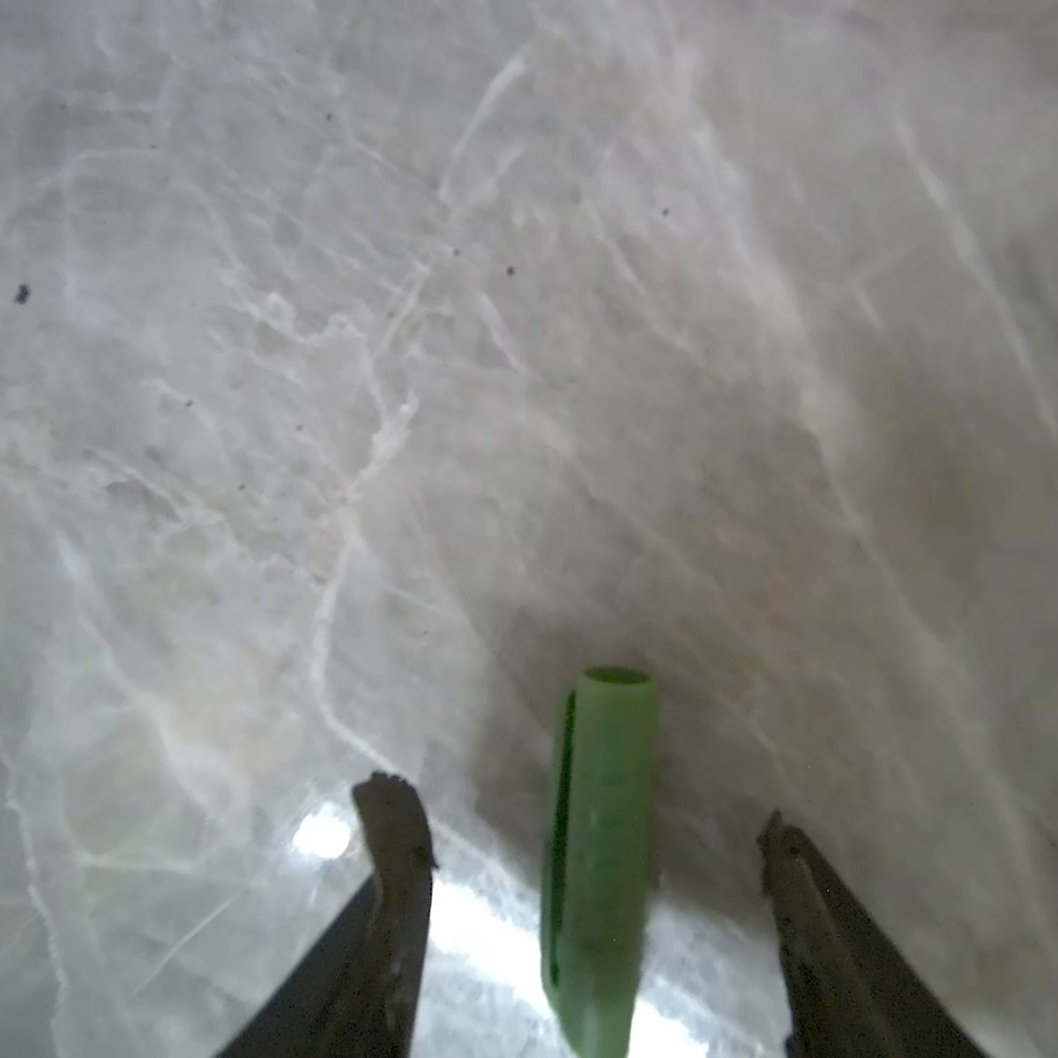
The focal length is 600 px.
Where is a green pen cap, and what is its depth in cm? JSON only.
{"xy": [605, 740], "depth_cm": 9.4}
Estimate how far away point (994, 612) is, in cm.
9.2
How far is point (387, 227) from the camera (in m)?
0.111
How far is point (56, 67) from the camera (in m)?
0.125
